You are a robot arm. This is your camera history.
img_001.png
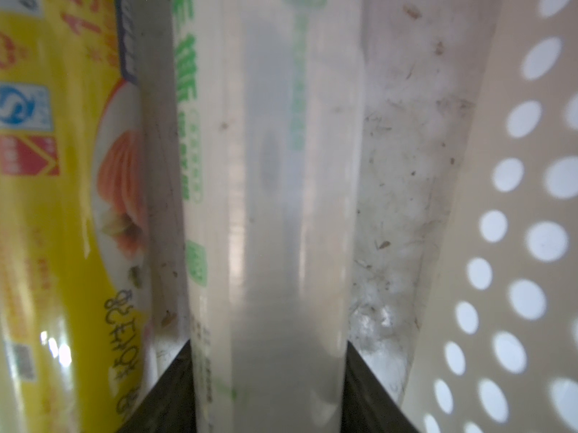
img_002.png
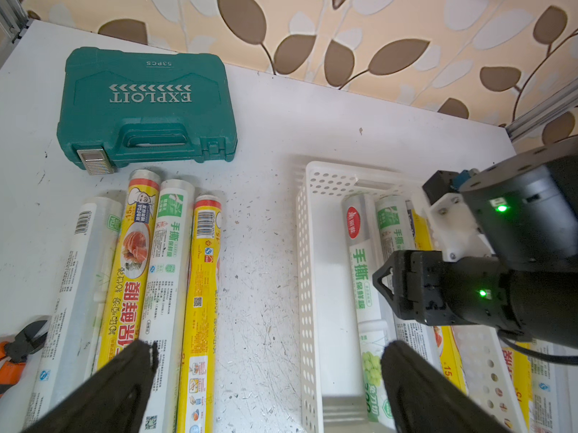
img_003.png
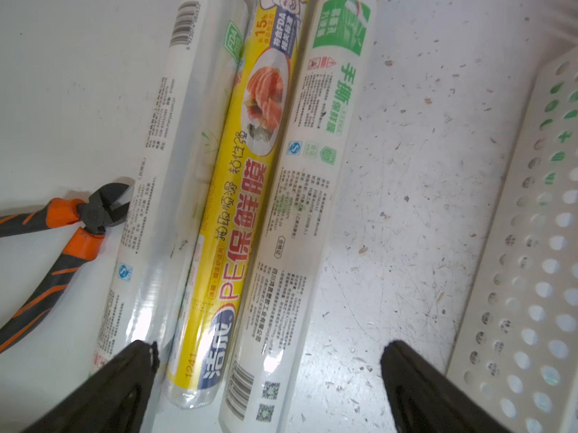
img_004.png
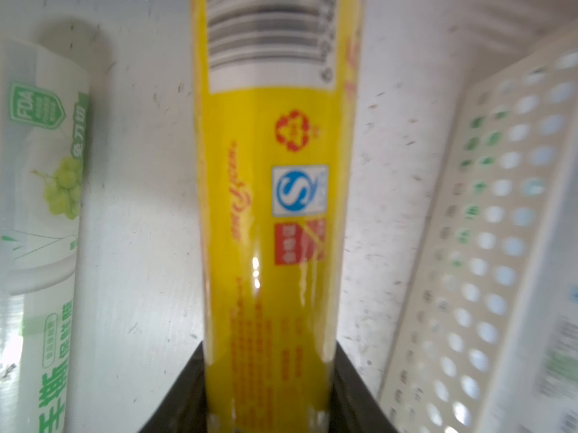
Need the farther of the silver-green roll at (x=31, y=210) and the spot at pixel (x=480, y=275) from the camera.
the spot at pixel (x=480, y=275)
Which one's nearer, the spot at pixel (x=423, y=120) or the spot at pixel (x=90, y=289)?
the spot at pixel (x=90, y=289)
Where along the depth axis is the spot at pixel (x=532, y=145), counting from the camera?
136 mm
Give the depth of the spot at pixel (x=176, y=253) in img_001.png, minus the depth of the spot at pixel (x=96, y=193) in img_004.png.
-52 mm
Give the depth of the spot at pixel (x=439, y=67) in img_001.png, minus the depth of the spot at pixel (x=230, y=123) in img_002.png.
-285 mm
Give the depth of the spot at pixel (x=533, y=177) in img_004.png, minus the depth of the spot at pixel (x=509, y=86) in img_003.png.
-95 mm
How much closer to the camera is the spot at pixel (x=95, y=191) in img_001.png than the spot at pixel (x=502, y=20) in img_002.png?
433 mm
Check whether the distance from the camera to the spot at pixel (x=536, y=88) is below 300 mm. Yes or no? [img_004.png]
yes
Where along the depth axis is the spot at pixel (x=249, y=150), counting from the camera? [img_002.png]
440 mm
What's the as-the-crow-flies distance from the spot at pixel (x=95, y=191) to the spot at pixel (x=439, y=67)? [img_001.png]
116 mm
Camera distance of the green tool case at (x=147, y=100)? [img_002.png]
352 mm
